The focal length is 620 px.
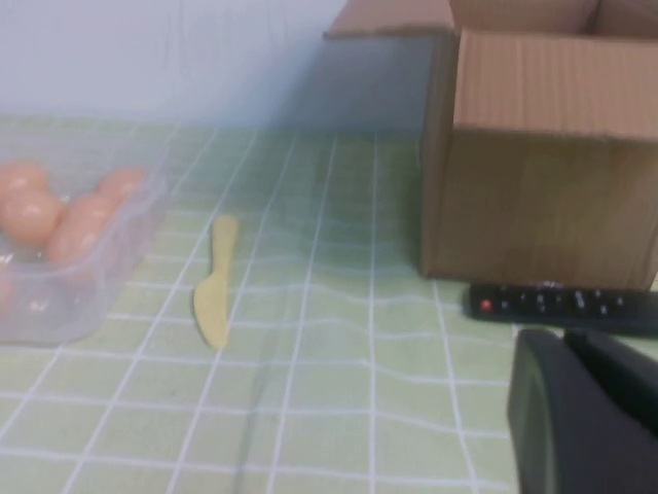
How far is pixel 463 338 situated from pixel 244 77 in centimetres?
45.9

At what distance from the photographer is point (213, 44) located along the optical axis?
2.341ft

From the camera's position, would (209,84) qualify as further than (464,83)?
Yes

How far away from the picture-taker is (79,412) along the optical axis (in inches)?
13.33

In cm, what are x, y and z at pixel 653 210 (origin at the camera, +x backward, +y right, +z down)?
(-39.9, 21.2, -2.8)

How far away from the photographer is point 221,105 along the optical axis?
0.749 m

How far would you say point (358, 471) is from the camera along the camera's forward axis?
0.303 metres

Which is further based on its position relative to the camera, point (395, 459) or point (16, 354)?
point (16, 354)

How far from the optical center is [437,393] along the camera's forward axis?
1.154 ft

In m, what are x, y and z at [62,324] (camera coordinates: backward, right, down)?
(-0.380, -0.157, 0.043)

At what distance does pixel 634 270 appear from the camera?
42.7 centimetres

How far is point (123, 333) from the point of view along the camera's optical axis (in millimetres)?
398

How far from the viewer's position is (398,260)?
481 millimetres

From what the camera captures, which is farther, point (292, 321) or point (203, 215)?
point (203, 215)

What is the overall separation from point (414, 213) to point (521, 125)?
0.701 ft

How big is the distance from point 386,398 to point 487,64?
203 millimetres

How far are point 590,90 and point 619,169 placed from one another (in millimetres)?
59
